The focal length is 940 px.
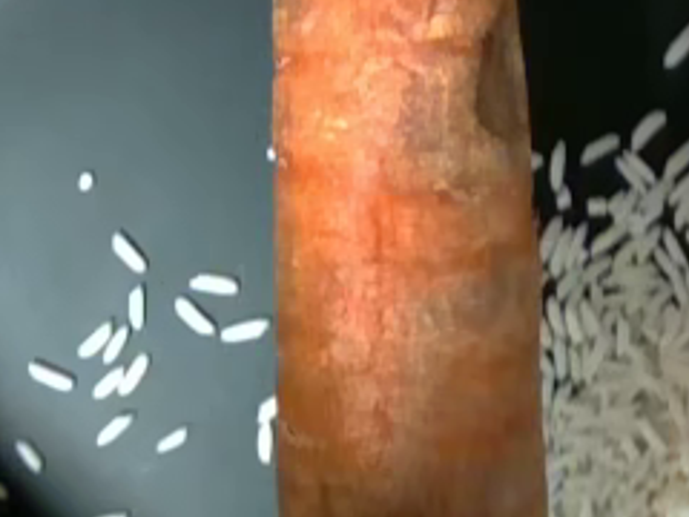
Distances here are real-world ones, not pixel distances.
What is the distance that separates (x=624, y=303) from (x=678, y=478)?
3.1cm

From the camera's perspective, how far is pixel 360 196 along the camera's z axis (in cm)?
6.7

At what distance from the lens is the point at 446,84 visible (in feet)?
0.221

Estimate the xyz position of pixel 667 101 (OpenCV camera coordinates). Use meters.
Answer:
(0.048, -0.023, 0.139)

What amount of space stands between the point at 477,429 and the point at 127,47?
0.310ft

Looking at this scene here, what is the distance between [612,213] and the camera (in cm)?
14.1

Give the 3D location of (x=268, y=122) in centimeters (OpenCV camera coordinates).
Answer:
(-1.1, -2.0, 14.1)

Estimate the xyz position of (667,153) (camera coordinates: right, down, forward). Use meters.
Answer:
(0.049, -0.016, 0.140)

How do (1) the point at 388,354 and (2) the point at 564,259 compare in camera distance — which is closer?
(1) the point at 388,354

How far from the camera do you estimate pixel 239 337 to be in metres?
0.147

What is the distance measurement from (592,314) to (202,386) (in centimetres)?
6.2

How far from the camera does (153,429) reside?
14.9cm

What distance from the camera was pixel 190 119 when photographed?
14.2 cm

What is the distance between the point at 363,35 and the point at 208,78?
76mm

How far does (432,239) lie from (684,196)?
8.7 centimetres

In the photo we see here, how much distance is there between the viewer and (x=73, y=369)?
148mm

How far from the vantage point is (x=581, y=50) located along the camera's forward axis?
138 millimetres

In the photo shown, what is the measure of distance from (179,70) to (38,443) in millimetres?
62

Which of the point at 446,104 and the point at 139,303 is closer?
the point at 446,104

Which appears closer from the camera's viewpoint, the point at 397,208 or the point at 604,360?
the point at 397,208

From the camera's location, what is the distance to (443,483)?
0.066 m
